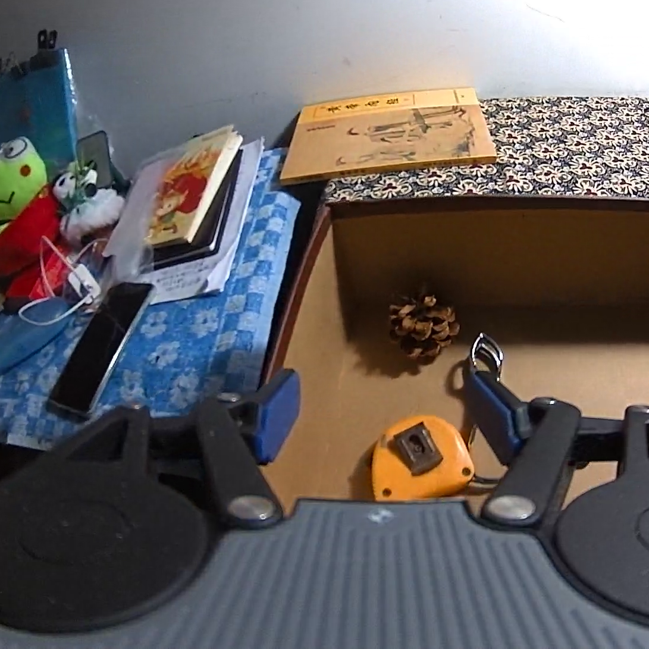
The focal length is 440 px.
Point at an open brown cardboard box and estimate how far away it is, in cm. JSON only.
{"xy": [578, 245], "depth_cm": 29.0}
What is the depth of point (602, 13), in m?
0.48
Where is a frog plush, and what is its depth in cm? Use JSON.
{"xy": [13, 185], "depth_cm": 46.4}
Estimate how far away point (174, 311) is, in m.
0.42
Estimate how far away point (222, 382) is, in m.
0.35
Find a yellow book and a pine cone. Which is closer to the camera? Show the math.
Yellow book: at (391, 135), depth: about 53.1 cm
Pine cone: at (423, 325), depth: about 30.3 cm
Depths: 30.3 < 53.1
Closer: pine cone
